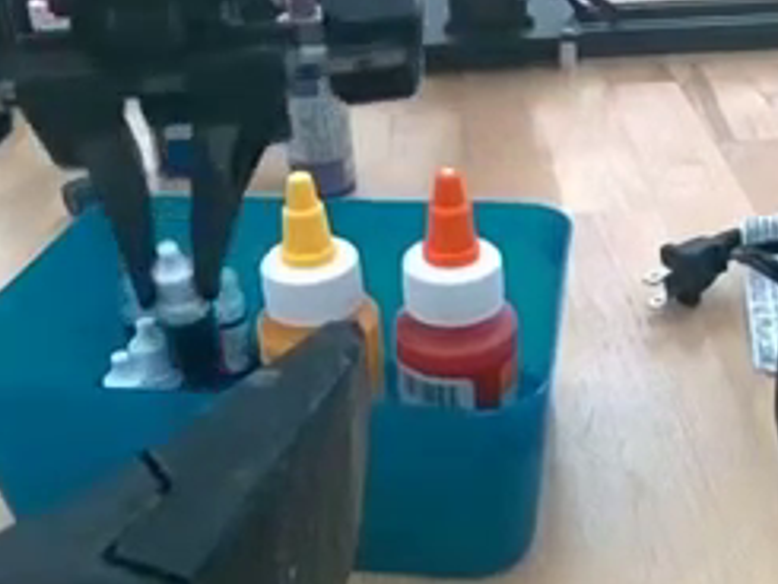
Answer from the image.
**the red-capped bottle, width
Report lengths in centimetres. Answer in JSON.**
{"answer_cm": 2.6}

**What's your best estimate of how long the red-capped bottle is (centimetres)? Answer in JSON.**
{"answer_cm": 6.2}

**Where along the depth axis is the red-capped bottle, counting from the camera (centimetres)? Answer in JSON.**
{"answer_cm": 26.9}

